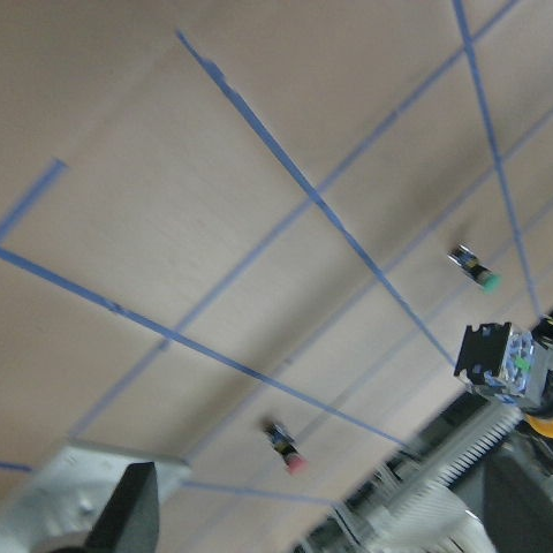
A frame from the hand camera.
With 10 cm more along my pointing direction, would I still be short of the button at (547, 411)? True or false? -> True
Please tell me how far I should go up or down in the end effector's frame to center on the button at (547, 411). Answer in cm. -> Move 9.5 cm down.
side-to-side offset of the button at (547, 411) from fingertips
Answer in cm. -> I'd say 22.6 cm to the right.
